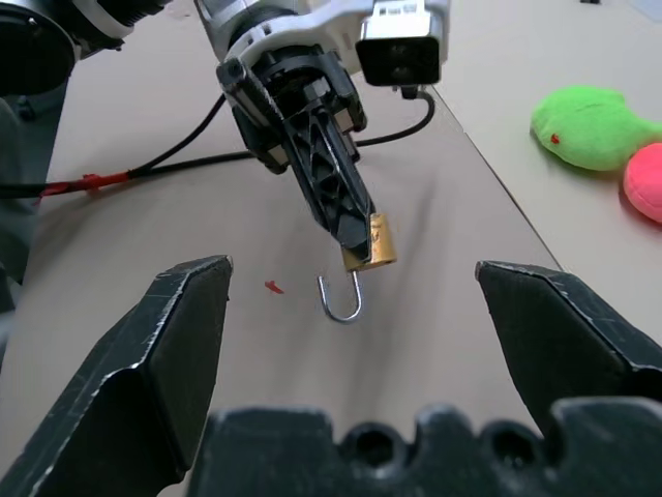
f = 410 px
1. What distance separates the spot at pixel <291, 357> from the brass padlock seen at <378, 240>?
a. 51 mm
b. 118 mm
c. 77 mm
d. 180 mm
b
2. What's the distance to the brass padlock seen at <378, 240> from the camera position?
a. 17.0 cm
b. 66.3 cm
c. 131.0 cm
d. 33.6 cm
a
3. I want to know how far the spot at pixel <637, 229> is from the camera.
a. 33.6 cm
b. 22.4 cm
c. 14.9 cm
a
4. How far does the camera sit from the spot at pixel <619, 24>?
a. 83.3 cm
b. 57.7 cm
b
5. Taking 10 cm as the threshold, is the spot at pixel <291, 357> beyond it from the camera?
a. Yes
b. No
a
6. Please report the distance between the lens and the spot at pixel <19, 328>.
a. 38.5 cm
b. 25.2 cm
b
